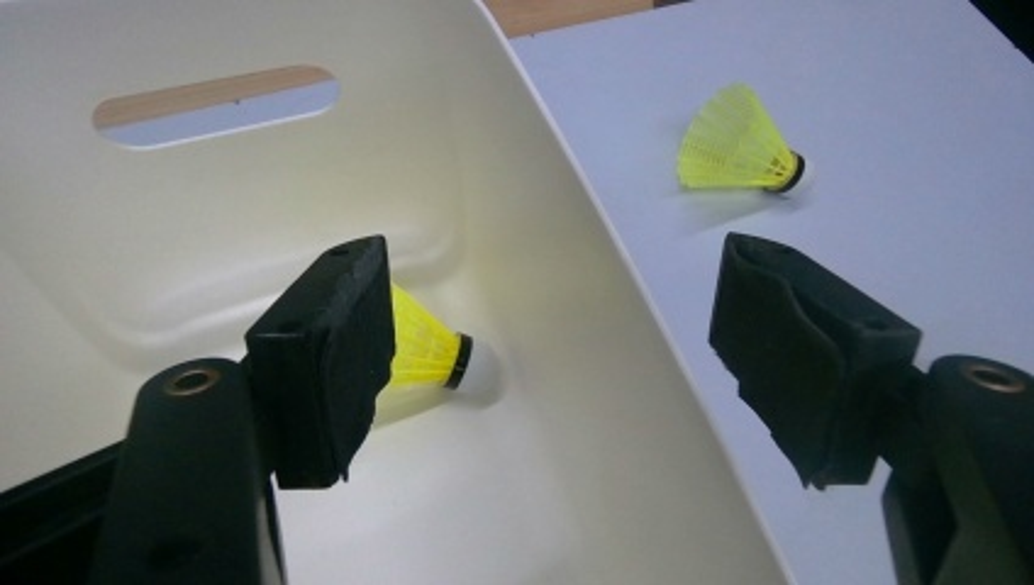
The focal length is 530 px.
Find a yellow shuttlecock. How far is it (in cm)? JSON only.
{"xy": [735, 152], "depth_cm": 31.2}
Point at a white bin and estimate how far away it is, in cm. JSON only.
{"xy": [557, 481], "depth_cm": 24.4}
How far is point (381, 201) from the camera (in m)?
0.26
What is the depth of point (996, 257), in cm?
35.0
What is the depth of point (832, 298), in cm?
7.9
